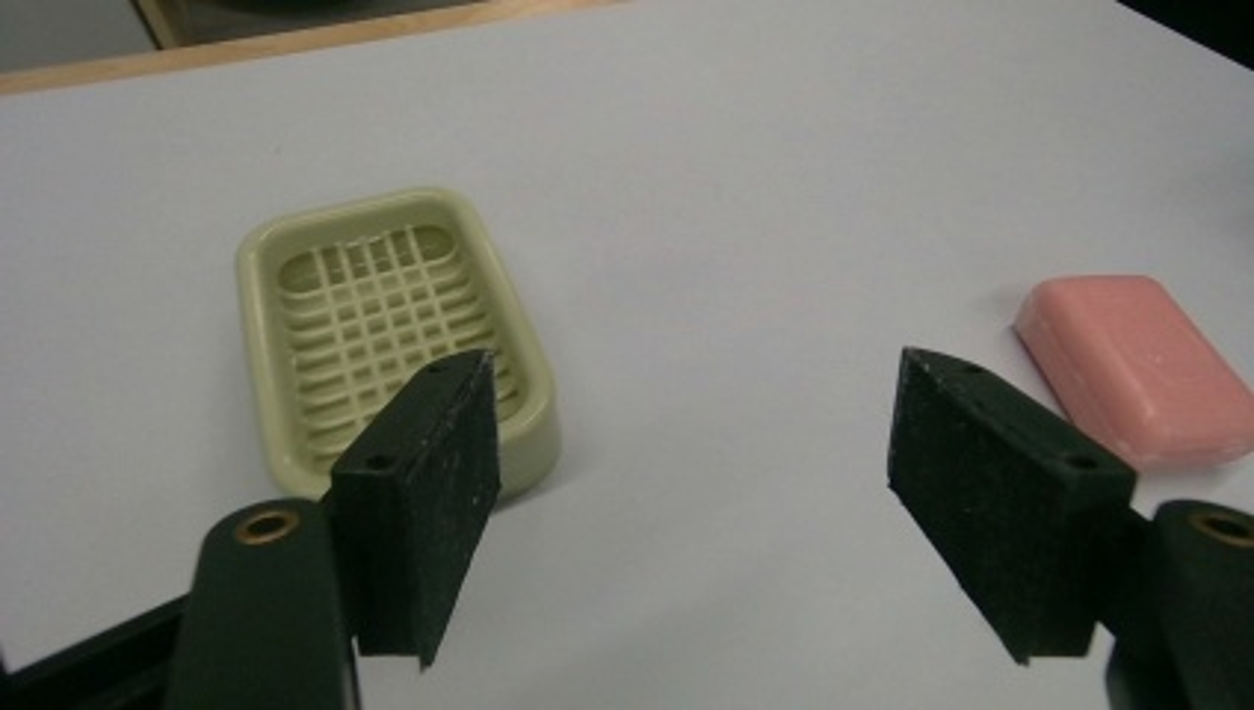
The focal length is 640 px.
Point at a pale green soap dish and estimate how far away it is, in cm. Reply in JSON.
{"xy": [388, 335], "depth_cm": 22.3}
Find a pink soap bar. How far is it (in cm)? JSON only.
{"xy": [1140, 365], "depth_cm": 22.4}
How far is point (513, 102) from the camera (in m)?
0.34
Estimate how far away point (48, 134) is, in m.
0.30
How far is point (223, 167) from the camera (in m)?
0.30
